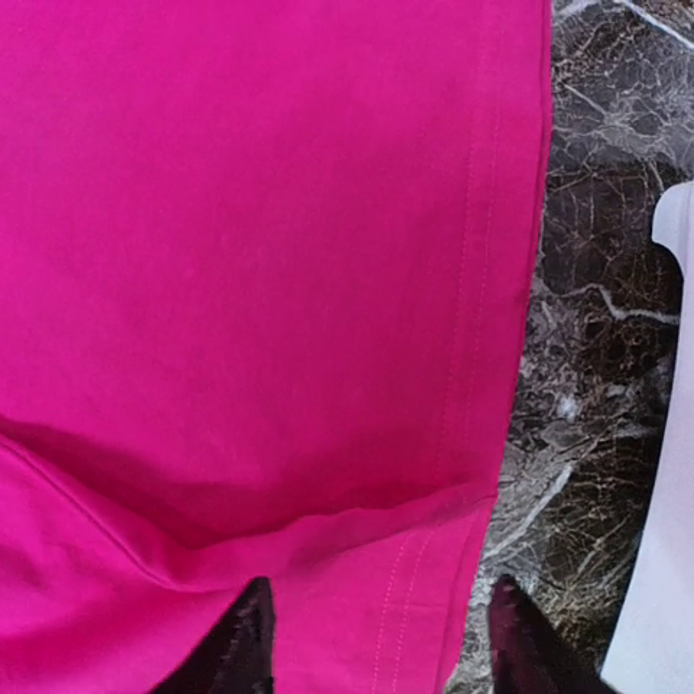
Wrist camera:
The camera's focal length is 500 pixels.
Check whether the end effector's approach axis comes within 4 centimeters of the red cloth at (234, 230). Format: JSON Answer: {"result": false}
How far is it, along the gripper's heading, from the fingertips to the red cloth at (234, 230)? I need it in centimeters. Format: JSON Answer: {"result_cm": 6.2}
